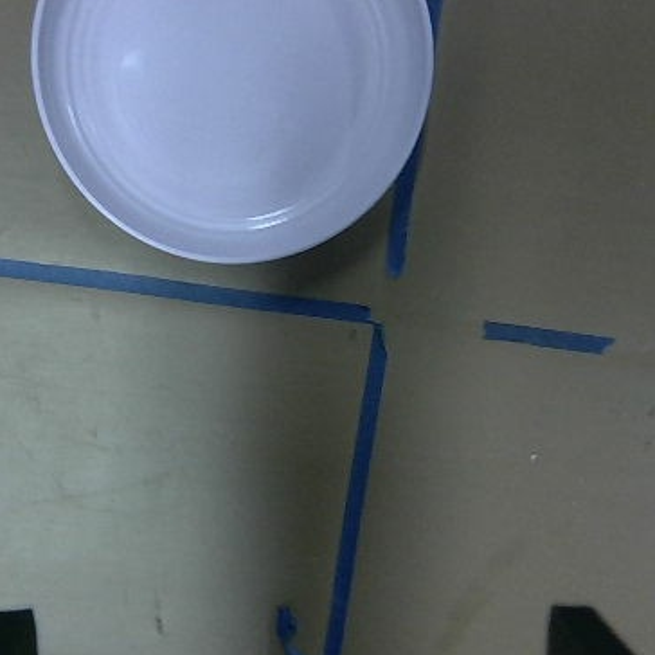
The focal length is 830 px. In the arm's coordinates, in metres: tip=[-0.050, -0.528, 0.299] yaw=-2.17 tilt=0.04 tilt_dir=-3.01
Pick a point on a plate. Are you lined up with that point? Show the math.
Plate: at (233, 49)
Spot straight below the gripper: (238, 346)
Gap right in the image ≈ -0.001 m
Gap up in the image ≈ 0.159 m
Image right, in the arm's axes = (cos(yaw), sin(yaw)) = (cos(-2.17), sin(-2.17)) = (-0.564, -0.826)
Image up, in the arm's axes = (-sin(yaw), cos(yaw)) = (0.826, -0.564)
Move = gap right × image right + gap up × image up = -0.001 × (-0.564, -0.826) + 0.159 × (0.826, -0.564) = (0.132, -0.089) m
Target = tip + move = (-0.050, -0.528) + (0.132, -0.089) = (0.082, -0.617) m
Length of the move = √(0.132² + (-0.089)²) = 0.159 m
Lined up (within 0.02 m)? 0.159 ≥ 0.02, so no
